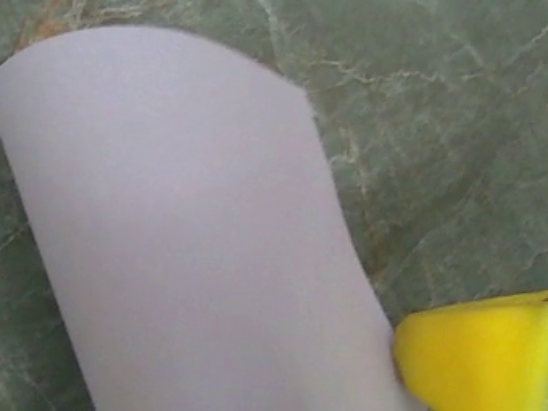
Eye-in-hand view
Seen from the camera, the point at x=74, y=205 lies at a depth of 11.0 centimeters.
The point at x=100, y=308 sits 11.0 centimeters from the camera.
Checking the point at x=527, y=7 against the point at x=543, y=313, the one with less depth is the point at x=543, y=313.
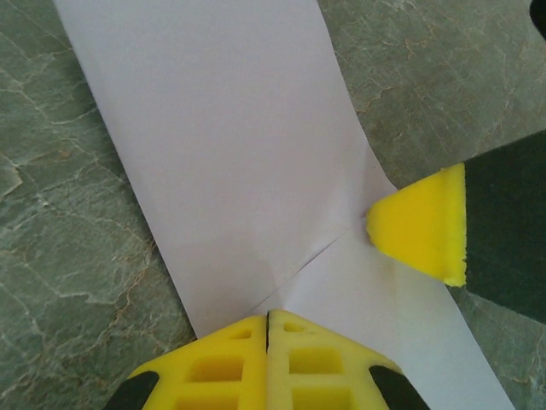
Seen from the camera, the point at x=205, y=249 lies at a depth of 9.6 centimeters.
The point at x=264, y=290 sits 10.0 centimeters from the camera.
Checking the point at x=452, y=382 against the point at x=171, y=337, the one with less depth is the point at x=171, y=337.
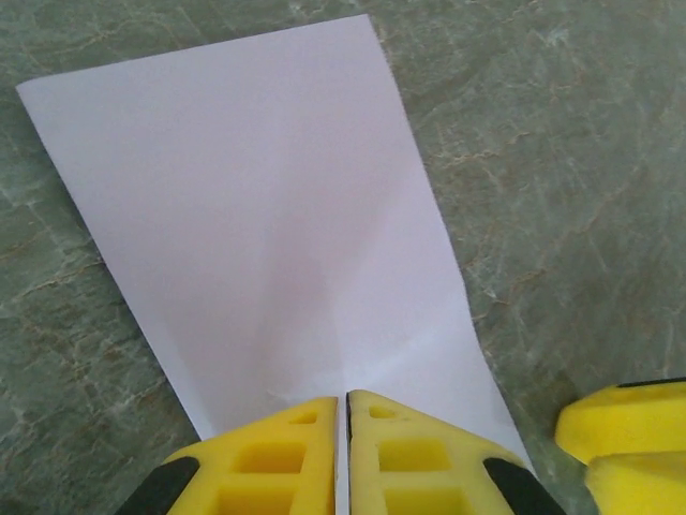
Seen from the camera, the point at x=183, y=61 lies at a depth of 11.0 centimeters.
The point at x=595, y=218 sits 21.4 centimeters from the camera.
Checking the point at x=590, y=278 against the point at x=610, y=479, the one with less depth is the point at x=610, y=479.
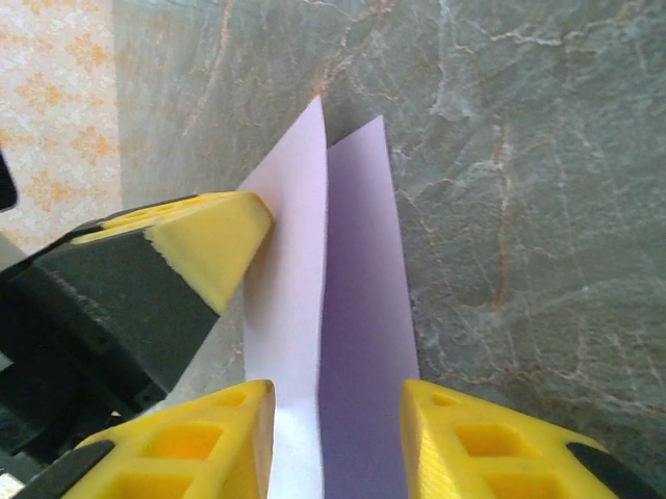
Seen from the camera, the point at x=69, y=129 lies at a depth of 60.0 centimeters.
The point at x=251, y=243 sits 14.1 centimeters from the camera.
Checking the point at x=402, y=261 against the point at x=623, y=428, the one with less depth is the point at x=623, y=428.
